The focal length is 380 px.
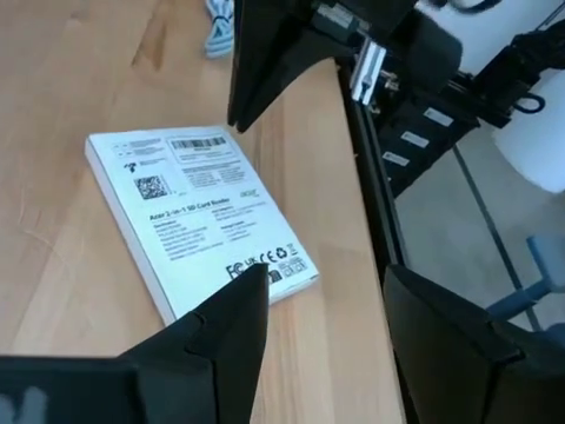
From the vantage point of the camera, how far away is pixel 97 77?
24.3 cm

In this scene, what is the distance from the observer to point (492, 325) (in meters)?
0.068

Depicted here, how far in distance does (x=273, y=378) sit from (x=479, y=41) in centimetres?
332.5

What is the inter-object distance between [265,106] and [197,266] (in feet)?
0.317

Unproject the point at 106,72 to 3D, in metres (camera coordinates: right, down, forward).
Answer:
(-0.116, -0.092, 0.249)

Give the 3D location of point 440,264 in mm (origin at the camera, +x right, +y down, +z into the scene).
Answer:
(741, 246, 1779)

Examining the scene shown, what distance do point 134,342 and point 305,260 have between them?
96 mm

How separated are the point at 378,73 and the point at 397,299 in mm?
357

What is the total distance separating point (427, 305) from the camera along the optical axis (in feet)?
0.253

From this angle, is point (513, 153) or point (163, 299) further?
point (513, 153)

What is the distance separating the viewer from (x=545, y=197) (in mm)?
2859

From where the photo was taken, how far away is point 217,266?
185mm

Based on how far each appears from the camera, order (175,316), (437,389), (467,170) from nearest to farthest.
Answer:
(437,389), (175,316), (467,170)

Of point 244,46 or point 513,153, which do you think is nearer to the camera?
point 244,46

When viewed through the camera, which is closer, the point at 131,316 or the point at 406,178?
the point at 131,316

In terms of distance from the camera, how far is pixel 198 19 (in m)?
0.342

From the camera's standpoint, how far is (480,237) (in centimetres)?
210.4

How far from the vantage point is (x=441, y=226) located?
198.2 cm

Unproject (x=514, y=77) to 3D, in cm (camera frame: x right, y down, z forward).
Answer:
(30.8, -17.9, 50.4)

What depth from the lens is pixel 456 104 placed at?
1.687 ft

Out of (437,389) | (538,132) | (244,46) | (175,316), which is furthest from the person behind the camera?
(538,132)

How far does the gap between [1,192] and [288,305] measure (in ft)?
0.493

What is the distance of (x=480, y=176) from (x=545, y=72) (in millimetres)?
2305
